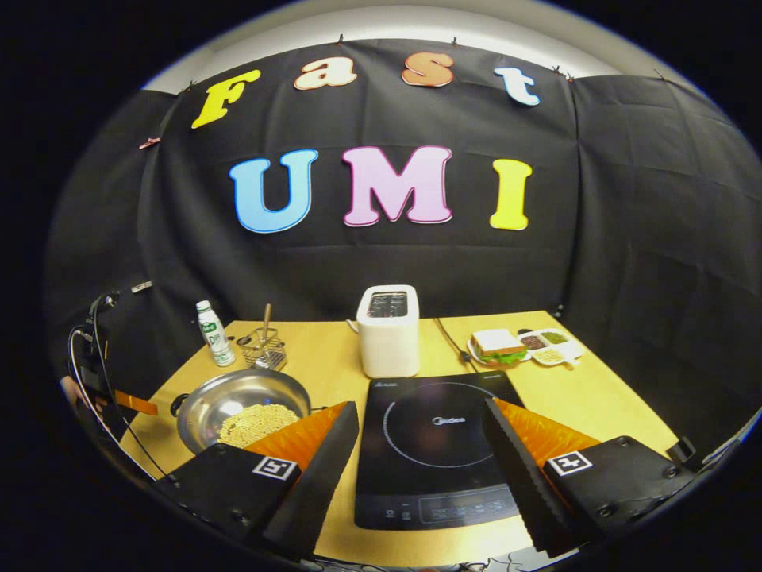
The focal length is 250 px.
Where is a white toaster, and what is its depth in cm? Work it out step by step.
Location: (389, 330)
Edge pixels: (358, 333), (419, 329)
Apparent size = √((419 − 358)² + (333 − 329)²) = 61 px
Actual size ≈ 12.1 cm
Depth = focal length × actual size ÷ apparent size = 250 × 12.1 ÷ 61 = 49.6 cm
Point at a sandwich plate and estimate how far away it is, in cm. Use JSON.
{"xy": [499, 345], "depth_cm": 56.9}
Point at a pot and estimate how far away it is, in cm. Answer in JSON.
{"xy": [226, 396], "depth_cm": 37.1}
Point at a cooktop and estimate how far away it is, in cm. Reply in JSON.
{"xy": [432, 446], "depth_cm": 30.3}
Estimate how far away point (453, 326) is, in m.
0.78
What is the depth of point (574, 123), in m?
0.72
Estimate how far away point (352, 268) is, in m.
0.87
